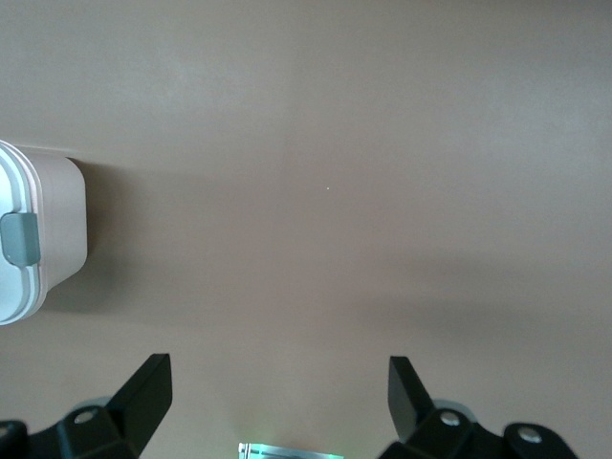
- Left or right of the gripper: the lid seen at (x=20, y=248)?
- To center on the lid seen at (x=20, y=248), the arm must translate left.
- How far must you still advance to be level with the lid seen at (x=20, y=248)?
- The approach-axis offset between the TCP and the lid seen at (x=20, y=248) is 265 mm.
- In the wrist-mounted camera's picture, how far above or below the tool's aim does the lid seen at (x=20, y=248) appear?
- Measured in the wrist cam image, the lid seen at (x=20, y=248)'s vertical distance from the end effector's aim line is 10 mm up.
